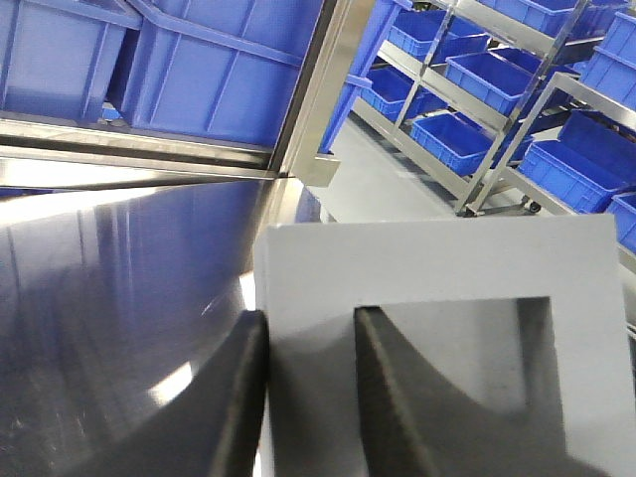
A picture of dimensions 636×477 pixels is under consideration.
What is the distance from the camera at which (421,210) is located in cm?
270.3

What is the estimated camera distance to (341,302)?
0.382 ft

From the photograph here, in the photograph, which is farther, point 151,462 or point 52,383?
point 52,383

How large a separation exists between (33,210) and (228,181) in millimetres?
301

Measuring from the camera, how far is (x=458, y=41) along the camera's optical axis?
9.816 feet

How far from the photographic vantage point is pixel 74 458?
387 mm

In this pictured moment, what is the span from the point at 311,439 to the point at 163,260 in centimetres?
51.9

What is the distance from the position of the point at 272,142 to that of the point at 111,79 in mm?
289

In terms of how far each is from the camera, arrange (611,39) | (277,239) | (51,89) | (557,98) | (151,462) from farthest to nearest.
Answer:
1. (557,98)
2. (611,39)
3. (51,89)
4. (277,239)
5. (151,462)

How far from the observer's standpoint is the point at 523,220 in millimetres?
123

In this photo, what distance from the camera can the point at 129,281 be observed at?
555 millimetres

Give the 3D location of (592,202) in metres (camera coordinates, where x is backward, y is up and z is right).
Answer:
(-2.292, 0.069, 1.326)

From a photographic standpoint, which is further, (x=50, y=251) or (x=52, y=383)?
(x=50, y=251)

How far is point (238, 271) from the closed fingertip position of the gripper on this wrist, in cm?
52.0

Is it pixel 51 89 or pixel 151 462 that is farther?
pixel 51 89

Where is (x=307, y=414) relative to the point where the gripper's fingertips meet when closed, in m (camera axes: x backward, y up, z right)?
(0.006, -0.016, 0.000)

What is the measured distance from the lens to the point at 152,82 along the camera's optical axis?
27.83 inches

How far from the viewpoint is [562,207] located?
234.5 centimetres

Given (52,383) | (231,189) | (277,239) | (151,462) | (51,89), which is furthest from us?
(231,189)

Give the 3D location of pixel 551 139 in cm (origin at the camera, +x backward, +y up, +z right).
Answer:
(-263.5, 41.3, 130.3)

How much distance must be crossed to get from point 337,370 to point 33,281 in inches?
19.37

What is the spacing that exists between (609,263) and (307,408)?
8.3 cm

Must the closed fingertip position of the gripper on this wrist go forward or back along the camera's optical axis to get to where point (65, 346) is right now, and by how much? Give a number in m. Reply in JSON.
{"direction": "forward", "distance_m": 0.343}

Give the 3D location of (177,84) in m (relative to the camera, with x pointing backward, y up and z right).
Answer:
(-0.732, 0.196, -0.191)

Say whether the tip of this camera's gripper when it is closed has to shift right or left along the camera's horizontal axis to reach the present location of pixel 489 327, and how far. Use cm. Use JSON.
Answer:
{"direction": "right", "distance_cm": 4.8}

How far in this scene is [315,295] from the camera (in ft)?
0.38
